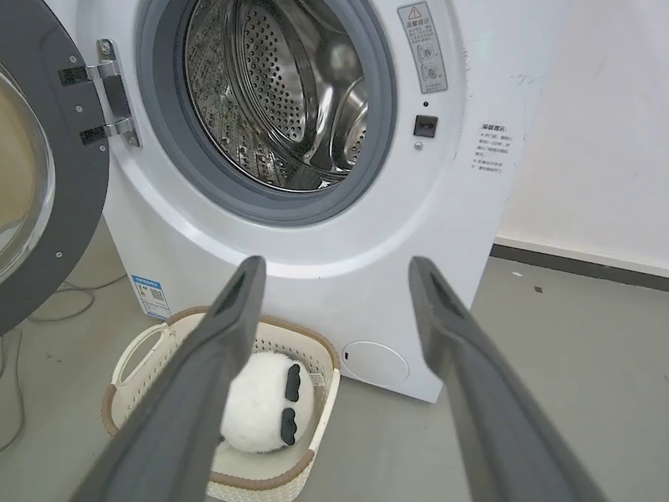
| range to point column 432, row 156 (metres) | 0.39 |
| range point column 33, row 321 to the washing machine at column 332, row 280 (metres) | 0.72 |
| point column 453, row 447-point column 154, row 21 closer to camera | point column 154, row 21 |
